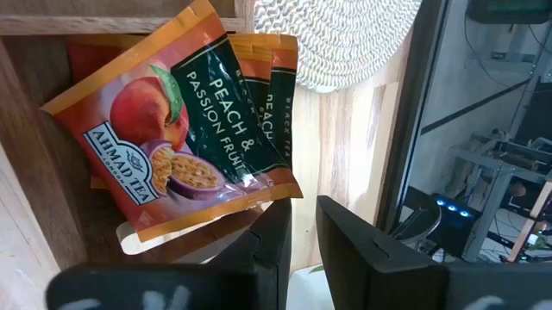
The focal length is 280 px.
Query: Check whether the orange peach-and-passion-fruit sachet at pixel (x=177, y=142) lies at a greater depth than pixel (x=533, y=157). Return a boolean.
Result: false
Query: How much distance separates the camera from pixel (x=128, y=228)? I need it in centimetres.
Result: It's roughly 10.8 cm from the lens.
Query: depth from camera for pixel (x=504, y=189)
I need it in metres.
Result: 2.746 m from the camera.
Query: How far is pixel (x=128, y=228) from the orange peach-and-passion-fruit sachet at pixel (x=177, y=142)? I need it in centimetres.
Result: Roughly 4.1 cm.
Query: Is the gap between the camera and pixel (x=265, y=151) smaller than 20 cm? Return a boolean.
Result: true
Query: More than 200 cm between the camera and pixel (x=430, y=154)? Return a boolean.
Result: true
